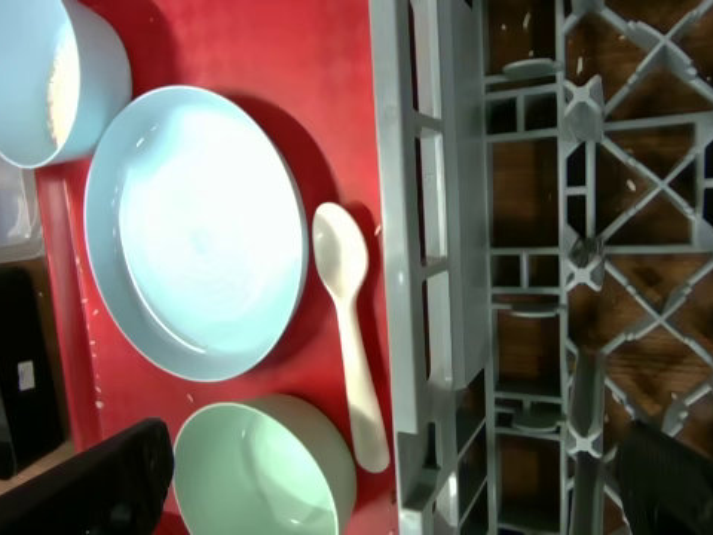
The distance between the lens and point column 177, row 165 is 0.327 metres.
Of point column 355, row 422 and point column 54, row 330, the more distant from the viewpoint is point column 54, row 330.
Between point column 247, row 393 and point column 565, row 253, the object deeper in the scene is point column 247, row 393.
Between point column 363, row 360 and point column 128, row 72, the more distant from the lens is point column 128, row 72.
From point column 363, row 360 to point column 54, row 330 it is 0.304 metres.
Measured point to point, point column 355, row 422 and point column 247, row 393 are 0.089 metres apart.
